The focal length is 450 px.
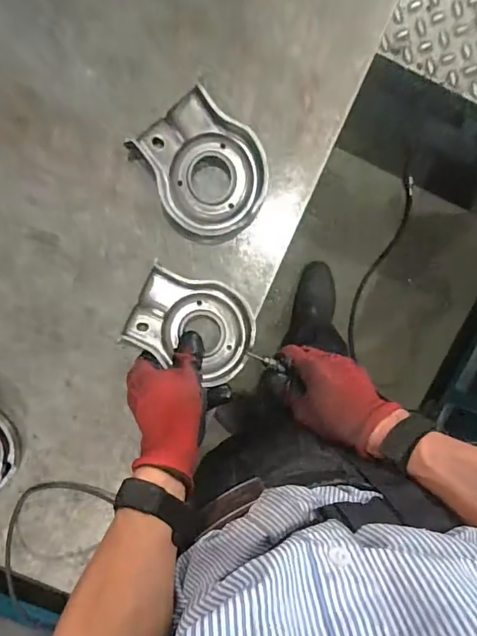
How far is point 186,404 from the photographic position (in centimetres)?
38.5

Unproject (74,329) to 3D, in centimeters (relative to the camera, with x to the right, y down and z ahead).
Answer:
(-17.5, 1.8, 49.1)

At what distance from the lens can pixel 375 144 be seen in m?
1.21

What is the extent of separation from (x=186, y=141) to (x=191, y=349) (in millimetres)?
198

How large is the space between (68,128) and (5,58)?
0.289ft

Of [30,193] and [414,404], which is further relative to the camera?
[414,404]

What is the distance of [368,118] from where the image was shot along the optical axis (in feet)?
3.85

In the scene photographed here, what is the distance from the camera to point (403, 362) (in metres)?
1.25

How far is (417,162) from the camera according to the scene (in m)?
1.22

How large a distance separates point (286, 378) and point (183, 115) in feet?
0.89

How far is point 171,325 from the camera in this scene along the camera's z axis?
1.531 feet

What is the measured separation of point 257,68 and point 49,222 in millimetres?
253

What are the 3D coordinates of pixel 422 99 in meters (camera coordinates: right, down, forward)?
(0.411, -0.465, 1.133)

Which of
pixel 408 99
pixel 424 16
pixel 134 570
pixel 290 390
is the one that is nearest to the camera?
pixel 134 570

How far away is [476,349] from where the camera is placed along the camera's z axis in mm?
1118

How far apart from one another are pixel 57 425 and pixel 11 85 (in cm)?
33.9

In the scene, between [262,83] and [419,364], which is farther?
[419,364]

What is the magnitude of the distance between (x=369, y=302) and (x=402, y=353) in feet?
0.54

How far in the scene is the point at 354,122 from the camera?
1179 millimetres

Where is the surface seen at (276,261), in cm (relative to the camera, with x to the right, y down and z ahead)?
(3.9, -5.1, 48.2)

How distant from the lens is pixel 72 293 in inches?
19.35

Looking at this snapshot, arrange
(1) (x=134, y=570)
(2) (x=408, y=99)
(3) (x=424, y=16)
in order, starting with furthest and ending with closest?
(2) (x=408, y=99) → (3) (x=424, y=16) → (1) (x=134, y=570)

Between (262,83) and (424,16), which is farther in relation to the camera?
(424,16)
